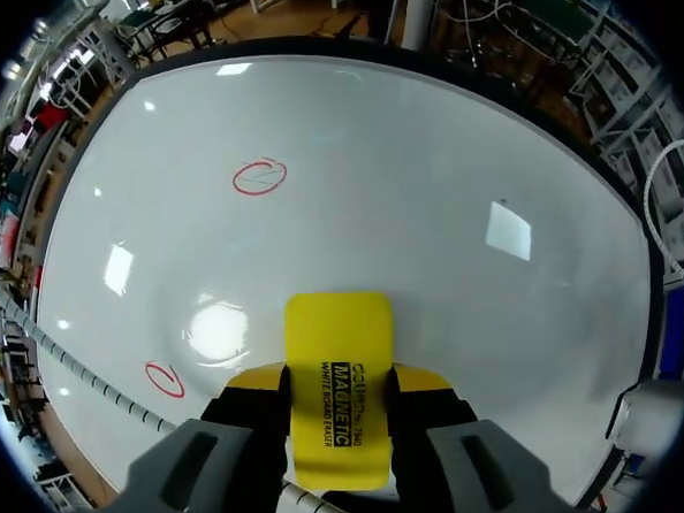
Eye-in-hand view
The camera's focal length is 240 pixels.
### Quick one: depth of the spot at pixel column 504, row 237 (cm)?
13.5 cm

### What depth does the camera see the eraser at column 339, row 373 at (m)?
0.093 m

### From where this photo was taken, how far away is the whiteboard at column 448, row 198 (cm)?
14.3 cm

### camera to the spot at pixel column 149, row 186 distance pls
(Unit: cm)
15.9 cm

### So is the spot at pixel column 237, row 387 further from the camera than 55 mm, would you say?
yes

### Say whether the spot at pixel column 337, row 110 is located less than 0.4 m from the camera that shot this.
yes

